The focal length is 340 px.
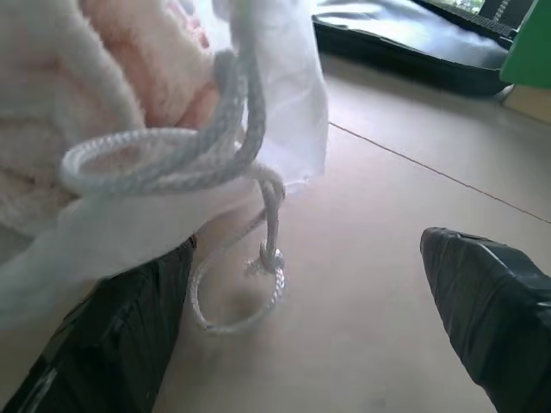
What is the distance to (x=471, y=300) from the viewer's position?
2.90 inches

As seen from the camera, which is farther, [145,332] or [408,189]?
[408,189]

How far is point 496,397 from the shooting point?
0.07 meters

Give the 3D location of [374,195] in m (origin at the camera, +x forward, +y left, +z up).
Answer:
(0.170, -0.052, 0.005)

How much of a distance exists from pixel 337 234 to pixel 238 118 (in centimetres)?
9.2

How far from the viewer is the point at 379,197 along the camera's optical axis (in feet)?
0.56

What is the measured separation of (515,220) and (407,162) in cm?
6.2

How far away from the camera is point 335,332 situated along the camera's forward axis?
105 mm

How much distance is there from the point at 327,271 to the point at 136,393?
0.07 m

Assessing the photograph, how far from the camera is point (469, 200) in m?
0.18

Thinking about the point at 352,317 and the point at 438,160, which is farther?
the point at 438,160

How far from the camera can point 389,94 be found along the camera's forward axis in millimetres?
262

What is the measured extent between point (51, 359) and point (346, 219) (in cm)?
11.9

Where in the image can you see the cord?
[237,283]

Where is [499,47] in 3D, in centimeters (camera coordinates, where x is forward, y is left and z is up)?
(28.0, -19.1, 13.3)

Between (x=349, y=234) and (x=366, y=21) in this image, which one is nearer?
(x=349, y=234)

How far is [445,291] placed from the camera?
0.09 meters

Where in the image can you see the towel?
(95,60)

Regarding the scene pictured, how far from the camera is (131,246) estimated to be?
0.07 m
